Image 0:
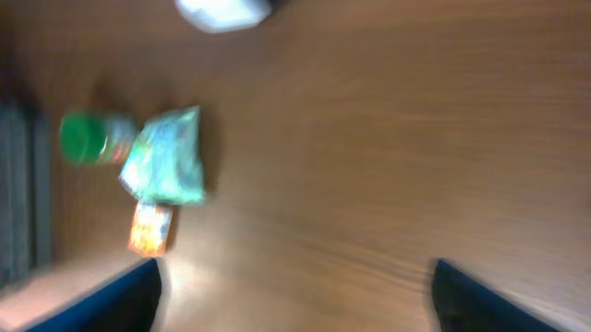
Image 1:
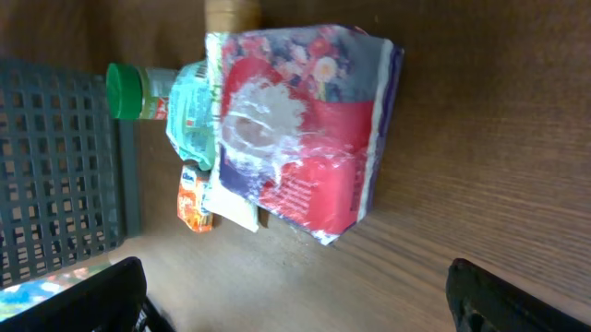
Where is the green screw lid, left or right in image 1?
left
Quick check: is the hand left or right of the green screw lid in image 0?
right
